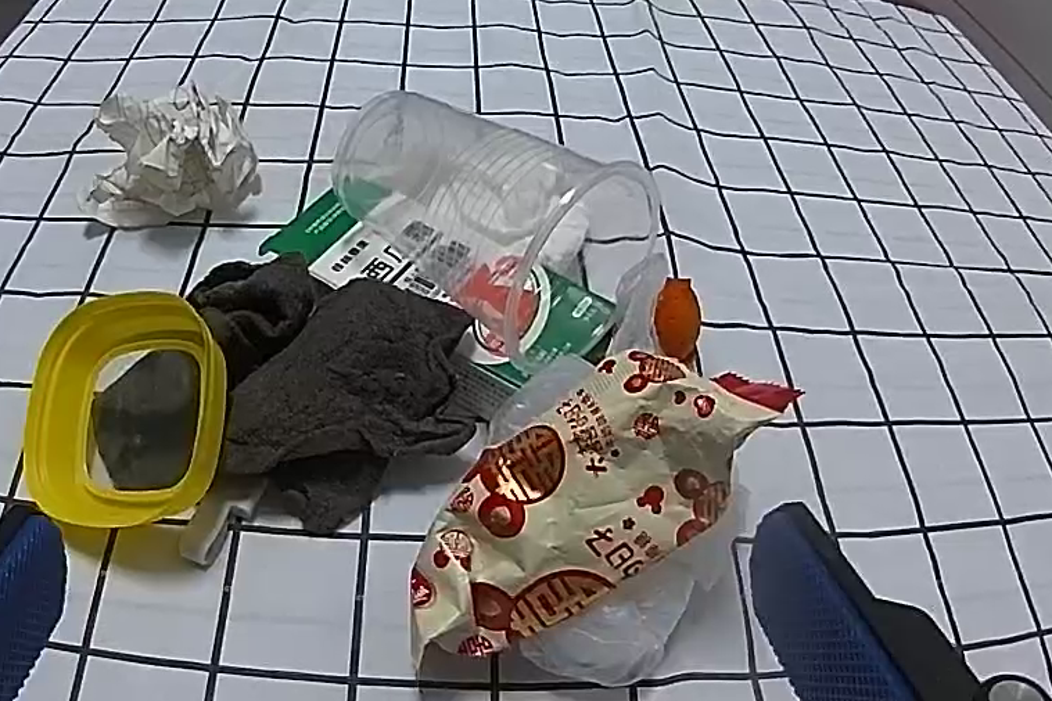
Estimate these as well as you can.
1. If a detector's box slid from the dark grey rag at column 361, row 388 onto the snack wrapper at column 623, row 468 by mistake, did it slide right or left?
right
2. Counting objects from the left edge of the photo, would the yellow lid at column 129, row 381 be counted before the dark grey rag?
yes
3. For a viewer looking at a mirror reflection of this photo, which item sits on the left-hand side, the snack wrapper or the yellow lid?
the snack wrapper
